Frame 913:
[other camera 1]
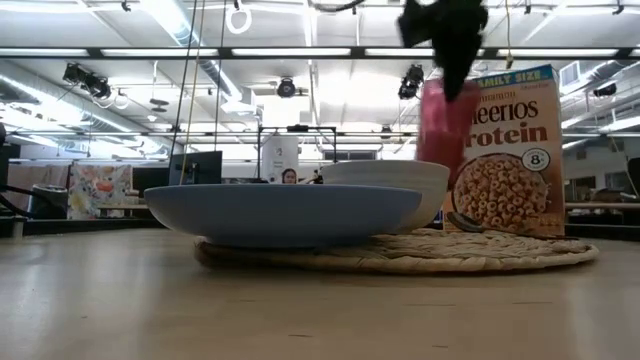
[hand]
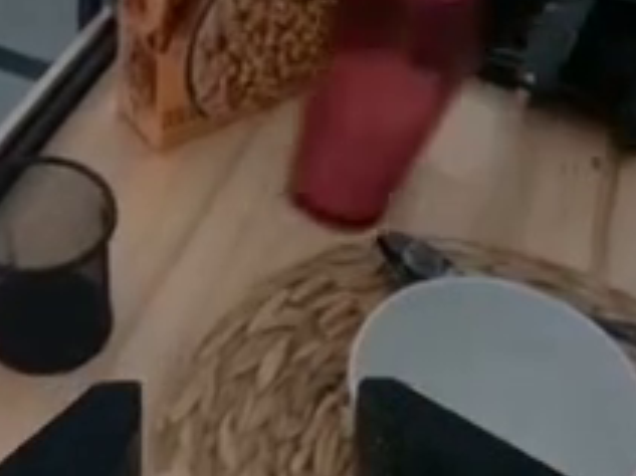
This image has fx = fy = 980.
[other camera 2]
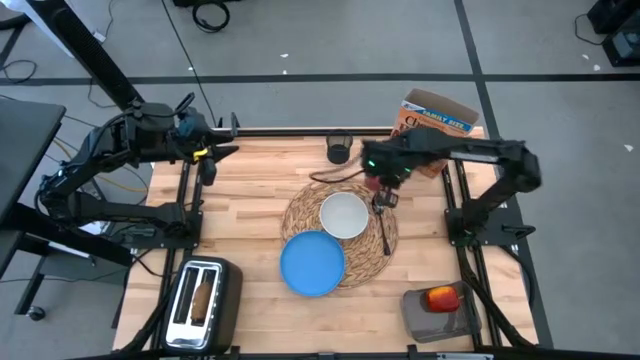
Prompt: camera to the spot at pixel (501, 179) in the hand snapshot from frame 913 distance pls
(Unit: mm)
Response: 744

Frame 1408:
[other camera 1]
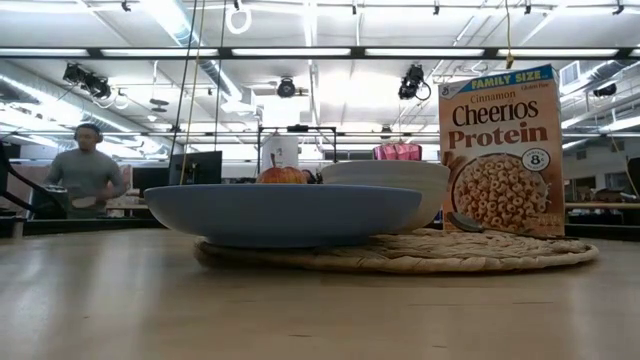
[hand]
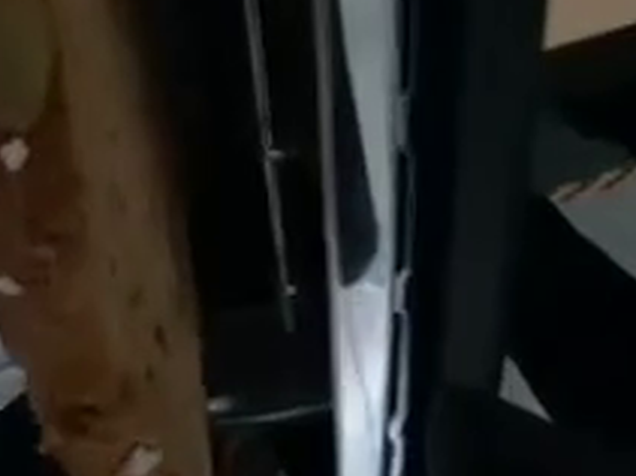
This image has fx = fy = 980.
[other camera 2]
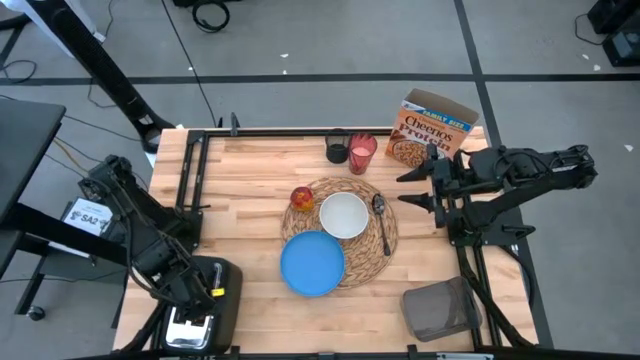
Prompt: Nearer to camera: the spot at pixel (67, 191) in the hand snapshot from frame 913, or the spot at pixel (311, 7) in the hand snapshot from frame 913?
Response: spot at pixel (67, 191) in the hand snapshot from frame 913

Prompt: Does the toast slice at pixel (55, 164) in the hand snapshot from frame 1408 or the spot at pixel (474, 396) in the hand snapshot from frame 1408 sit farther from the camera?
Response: spot at pixel (474, 396) in the hand snapshot from frame 1408

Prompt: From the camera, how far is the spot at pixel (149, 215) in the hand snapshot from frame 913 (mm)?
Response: 670

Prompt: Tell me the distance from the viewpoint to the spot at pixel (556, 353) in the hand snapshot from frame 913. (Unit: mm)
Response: 550

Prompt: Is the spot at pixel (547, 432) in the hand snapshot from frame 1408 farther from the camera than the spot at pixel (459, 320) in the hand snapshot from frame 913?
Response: Nope

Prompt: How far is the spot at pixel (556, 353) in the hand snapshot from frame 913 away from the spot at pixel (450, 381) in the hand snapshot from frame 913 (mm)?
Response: 58

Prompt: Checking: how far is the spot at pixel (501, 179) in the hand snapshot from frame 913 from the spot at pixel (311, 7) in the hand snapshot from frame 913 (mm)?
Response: 188

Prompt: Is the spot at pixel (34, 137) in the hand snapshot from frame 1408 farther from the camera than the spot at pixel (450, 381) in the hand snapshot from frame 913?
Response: Nope

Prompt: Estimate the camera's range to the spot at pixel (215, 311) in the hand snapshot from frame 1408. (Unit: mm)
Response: 127

